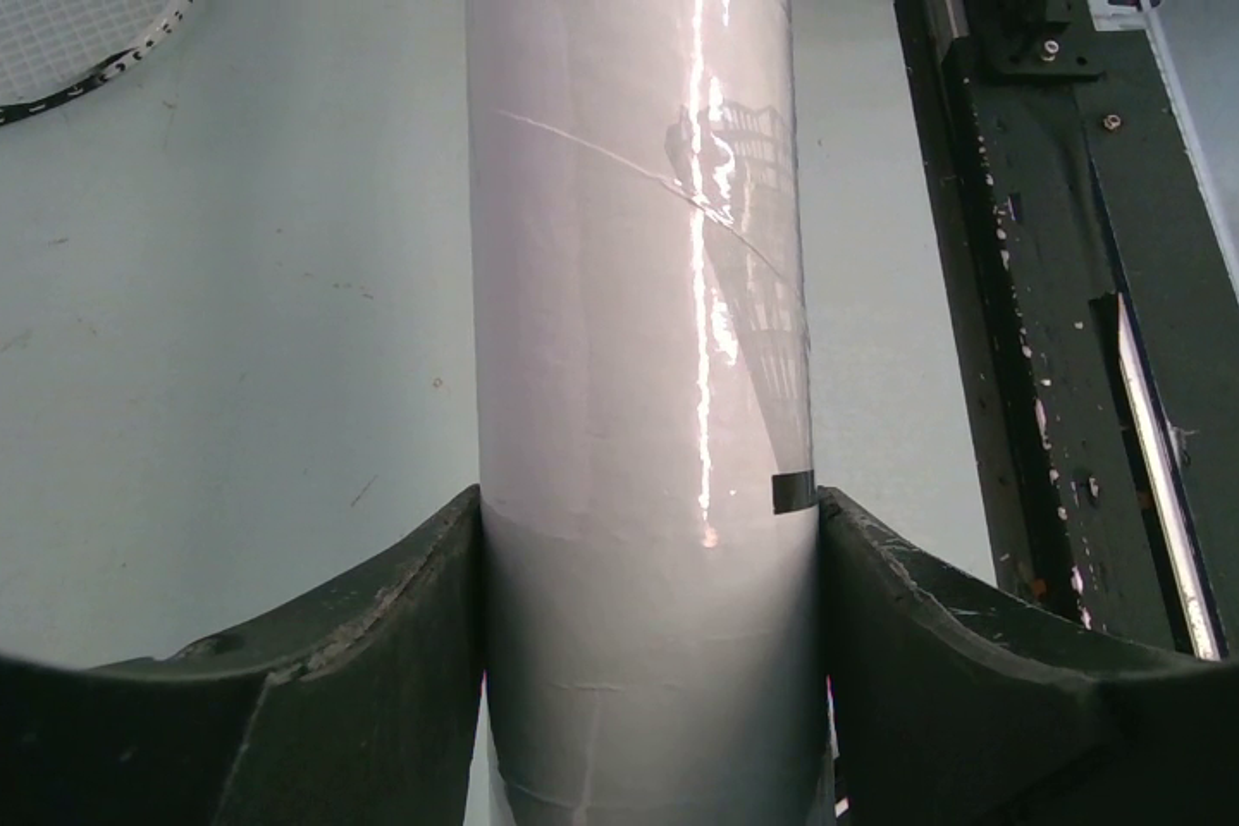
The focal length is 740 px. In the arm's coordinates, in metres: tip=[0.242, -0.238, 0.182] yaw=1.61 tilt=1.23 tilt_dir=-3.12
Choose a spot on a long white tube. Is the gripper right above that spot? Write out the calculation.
Long white tube: at (634, 210)
Where the gripper would land: (658, 503)
Gap right in the picture ≈ -0.006 m
Gap up in the picture ≈ 0.031 m
Picture right, in the arm's axes = (cos(yaw), sin(yaw)) = (cos(1.61), sin(1.61)) = (-0.039, 0.999)
Picture up, in the arm's axes = (-sin(yaw), cos(yaw)) = (-0.999, -0.039)
Move = gap right × picture right + gap up × picture up = -0.006 × (-0.039, 0.999) + 0.031 × (-0.999, -0.039) = (-0.031, -0.007) m
Goal = tip + move = (0.242, -0.238) + (-0.031, -0.007) = (0.211, -0.245) m
Distance to move = √((-0.031)² + (-0.007)²) = 0.032 m
Lined up (within 0.02 m)? 0.032 ≥ 0.02, so no
